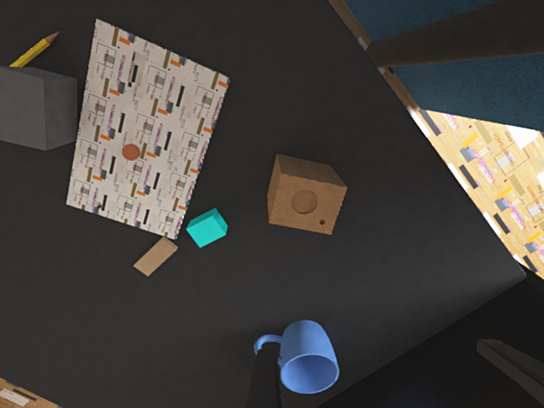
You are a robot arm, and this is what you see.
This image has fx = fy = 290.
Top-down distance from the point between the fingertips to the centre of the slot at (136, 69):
195mm
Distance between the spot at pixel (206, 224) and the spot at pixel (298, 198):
128mm
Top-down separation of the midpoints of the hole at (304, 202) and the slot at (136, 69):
208mm
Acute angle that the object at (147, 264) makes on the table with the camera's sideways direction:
43°
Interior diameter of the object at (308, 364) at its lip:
77mm
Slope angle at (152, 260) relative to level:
0°
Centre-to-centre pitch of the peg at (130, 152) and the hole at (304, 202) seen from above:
193mm
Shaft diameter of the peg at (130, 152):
18mm
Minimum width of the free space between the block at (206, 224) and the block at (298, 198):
67mm
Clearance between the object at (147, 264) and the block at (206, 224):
37mm
